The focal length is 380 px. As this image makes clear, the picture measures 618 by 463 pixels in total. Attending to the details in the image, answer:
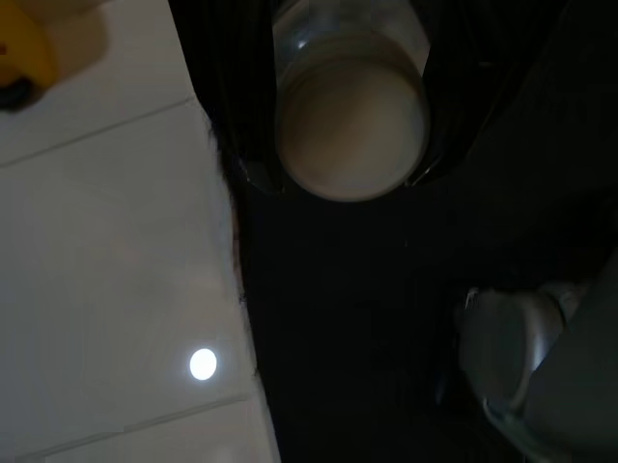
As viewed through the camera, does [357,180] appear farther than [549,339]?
No

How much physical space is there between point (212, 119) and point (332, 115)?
0.084ft

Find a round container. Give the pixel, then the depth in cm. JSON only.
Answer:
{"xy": [352, 125], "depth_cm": 8.4}

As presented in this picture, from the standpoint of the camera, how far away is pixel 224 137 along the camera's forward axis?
7.9 centimetres

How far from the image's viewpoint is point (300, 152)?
0.288 feet

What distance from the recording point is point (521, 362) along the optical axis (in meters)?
0.271

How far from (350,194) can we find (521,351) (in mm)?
247

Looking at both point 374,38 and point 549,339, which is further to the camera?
point 549,339

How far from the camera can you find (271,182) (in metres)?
0.095

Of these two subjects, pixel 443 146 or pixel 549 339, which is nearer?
pixel 443 146

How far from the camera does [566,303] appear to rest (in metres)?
0.273

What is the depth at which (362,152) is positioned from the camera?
0.288 ft

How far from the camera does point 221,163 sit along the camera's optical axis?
0.569 meters

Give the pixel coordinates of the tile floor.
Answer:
[106, 289]

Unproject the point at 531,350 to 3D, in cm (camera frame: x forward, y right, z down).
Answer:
(26.4, 15.5, 7.9)

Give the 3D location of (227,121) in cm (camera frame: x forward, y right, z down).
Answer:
(7.4, -1.6, -2.3)

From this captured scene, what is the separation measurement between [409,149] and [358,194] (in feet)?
0.053

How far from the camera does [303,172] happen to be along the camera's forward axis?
3.58 inches

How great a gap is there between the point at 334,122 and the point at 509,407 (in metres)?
0.287
